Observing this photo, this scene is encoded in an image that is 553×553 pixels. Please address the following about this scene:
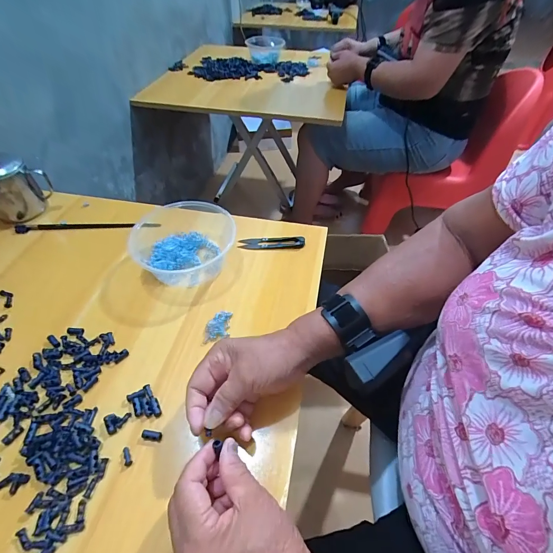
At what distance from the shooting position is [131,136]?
908 millimetres

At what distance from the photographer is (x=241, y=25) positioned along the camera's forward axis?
1387 millimetres

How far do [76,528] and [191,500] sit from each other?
12.7 cm

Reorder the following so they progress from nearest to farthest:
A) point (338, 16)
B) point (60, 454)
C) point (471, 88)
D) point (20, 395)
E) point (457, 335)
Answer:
point (457, 335)
point (60, 454)
point (20, 395)
point (471, 88)
point (338, 16)

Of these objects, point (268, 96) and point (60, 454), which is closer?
point (60, 454)

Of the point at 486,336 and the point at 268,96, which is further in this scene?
the point at 268,96

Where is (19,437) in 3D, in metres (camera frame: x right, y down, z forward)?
(-0.258, 0.161, 0.321)

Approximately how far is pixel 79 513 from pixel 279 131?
1.610m

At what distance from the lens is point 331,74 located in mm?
923

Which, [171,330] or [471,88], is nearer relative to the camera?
[171,330]

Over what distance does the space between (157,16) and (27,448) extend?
1.013 metres

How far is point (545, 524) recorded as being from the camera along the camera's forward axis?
0.534 ft

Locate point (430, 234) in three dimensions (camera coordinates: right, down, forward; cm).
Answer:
(15.8, -4.3, 32.9)

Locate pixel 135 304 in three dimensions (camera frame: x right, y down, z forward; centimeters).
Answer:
(-18.7, 3.7, 42.4)

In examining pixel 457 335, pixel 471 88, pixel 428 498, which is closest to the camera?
pixel 457 335

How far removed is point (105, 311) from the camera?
413 mm

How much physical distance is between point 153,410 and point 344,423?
0.587 meters

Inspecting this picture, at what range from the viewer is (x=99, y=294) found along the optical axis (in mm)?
428

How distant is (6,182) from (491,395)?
0.655m

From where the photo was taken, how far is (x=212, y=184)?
1.447 meters

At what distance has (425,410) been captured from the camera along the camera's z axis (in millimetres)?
299

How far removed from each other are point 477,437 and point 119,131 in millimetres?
972

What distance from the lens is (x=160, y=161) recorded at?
105.6cm
